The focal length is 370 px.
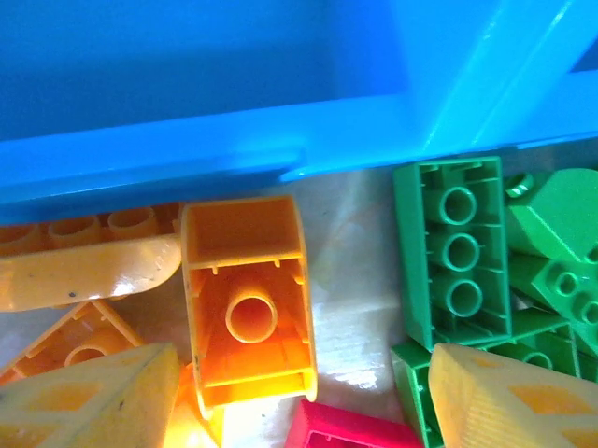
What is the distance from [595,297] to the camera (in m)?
0.137

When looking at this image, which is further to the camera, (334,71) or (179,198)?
(334,71)

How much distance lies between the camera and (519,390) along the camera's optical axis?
0.222ft

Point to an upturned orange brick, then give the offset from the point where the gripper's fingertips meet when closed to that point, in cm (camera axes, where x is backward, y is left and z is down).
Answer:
[248, 309], offset (-0.9, 1.5, -0.6)

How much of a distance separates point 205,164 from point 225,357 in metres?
0.054

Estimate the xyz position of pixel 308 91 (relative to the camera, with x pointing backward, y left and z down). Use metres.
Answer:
(-0.132, -0.004, -0.048)

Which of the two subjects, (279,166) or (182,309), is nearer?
(279,166)

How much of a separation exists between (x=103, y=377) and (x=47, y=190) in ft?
0.129

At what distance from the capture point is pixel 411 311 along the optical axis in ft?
0.441

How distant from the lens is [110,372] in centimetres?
7.2

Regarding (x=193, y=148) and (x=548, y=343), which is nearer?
(x=193, y=148)

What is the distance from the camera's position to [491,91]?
0.235 feet

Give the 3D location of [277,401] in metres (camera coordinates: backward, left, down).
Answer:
(-0.140, 0.008, 0.068)

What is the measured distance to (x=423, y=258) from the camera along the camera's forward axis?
121 mm

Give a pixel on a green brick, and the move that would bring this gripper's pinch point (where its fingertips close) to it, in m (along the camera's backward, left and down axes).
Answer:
[455,253], offset (-0.035, -0.054, -0.019)

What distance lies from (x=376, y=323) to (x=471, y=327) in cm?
3.4

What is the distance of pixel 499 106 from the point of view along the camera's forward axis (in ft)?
0.254

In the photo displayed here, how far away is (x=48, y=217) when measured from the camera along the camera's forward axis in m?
0.097

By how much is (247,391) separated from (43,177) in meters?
0.071
